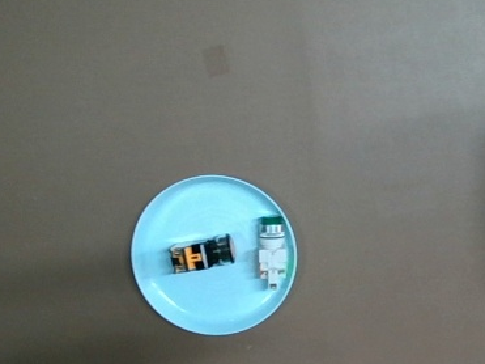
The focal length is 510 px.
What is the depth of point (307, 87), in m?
0.558
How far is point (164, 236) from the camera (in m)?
0.580
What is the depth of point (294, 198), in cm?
58.3
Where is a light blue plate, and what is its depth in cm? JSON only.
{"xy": [218, 300], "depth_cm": 59.8}
